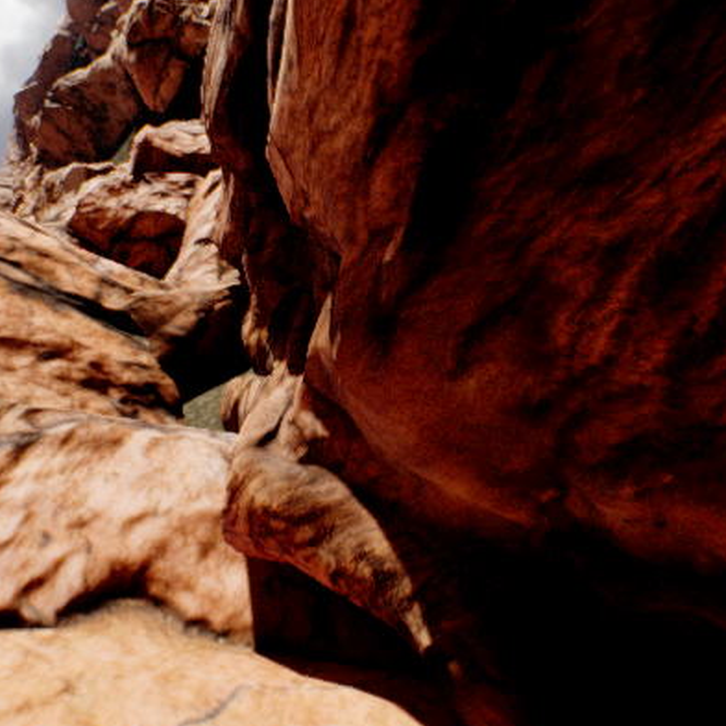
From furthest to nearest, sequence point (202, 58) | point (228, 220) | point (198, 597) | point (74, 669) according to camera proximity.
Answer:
point (202, 58), point (228, 220), point (198, 597), point (74, 669)

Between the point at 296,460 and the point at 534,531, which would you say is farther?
the point at 296,460

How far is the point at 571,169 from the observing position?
4851 mm

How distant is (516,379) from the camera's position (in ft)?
17.6

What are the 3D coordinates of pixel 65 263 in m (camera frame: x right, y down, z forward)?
(-10.59, -3.63, 20.95)

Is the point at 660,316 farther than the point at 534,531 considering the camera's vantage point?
No

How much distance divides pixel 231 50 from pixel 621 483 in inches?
386

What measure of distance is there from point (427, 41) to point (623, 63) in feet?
5.33

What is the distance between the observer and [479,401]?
5778 mm

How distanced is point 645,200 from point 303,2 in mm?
3644

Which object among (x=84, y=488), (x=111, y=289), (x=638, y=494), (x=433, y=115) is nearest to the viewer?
(x=638, y=494)

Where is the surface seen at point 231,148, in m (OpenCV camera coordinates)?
(-2.80, -4.61, 12.36)

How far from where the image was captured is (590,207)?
14.9 ft

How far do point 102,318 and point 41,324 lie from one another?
7.75ft

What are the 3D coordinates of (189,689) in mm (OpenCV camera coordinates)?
(-2217, 4140, 7871)

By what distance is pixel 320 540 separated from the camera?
8200 mm

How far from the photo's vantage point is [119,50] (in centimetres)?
7090

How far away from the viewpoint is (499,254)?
5.24m

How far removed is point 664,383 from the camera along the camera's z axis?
433 centimetres

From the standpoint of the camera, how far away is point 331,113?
5.79m

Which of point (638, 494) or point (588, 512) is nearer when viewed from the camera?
point (638, 494)

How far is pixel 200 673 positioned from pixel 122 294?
16.6m

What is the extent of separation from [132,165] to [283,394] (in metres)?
32.0
